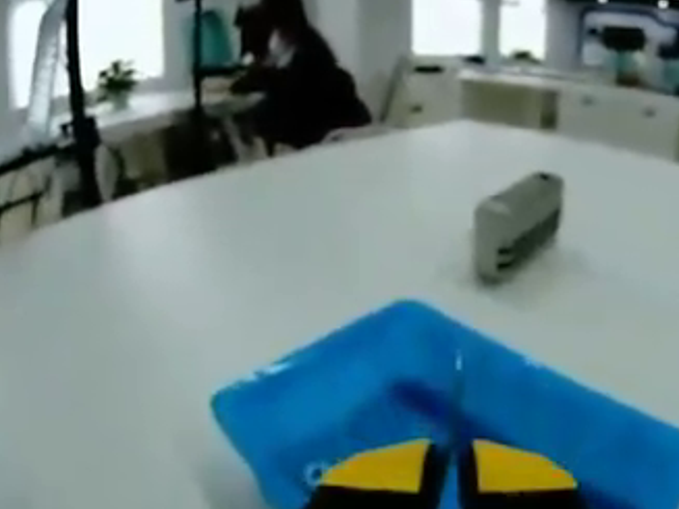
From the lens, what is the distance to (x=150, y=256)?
17.51 inches

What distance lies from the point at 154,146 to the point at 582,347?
2.894 meters

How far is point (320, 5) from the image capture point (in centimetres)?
377.0

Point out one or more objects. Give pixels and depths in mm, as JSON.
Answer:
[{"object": "container", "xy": [401, 414], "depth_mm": 229}]

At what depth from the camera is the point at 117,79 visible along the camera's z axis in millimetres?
2659

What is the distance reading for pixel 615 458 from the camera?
0.148 metres

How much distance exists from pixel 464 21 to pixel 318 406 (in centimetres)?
554.3

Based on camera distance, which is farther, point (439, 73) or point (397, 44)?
point (397, 44)

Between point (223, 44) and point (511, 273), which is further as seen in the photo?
point (223, 44)

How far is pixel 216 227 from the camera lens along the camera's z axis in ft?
1.662

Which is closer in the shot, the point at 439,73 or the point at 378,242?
the point at 378,242

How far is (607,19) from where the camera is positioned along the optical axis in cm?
406.0

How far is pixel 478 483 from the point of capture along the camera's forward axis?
81mm

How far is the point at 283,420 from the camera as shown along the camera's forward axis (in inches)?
8.12

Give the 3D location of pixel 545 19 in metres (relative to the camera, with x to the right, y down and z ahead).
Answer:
(2.466, -2.997, 4.543)

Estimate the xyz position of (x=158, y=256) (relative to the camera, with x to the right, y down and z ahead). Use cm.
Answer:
(-19.4, 0.4, 44.3)

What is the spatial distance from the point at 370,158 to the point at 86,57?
403.0 cm

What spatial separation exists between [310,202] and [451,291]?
0.265 m
